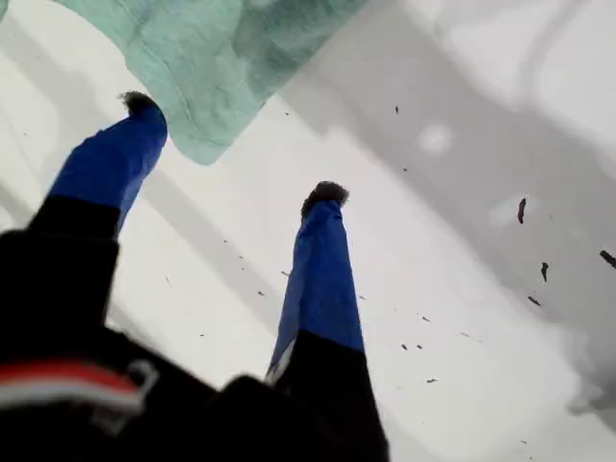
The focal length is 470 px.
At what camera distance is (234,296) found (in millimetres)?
306

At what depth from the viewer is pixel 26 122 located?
0.312 meters

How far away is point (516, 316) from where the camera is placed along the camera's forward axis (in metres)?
0.212

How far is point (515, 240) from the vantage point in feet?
0.631

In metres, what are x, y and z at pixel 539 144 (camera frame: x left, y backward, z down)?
(-0.083, -0.168, -0.031)

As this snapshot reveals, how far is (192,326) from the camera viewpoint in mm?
348

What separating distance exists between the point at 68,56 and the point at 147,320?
20.0 centimetres

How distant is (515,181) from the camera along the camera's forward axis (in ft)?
0.588

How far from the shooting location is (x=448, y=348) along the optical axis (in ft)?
0.790

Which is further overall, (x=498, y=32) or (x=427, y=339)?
(x=427, y=339)

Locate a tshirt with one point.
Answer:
(222, 48)

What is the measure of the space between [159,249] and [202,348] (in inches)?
3.60

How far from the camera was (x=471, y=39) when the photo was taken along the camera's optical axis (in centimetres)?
16.1

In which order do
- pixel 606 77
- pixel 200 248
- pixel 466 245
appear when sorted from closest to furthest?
pixel 606 77 → pixel 466 245 → pixel 200 248

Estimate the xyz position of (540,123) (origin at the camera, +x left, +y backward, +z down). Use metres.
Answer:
(-0.081, -0.164, -0.037)

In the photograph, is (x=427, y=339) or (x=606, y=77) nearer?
(x=606, y=77)

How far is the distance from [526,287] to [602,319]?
31mm

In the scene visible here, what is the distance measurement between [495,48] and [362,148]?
0.206 ft
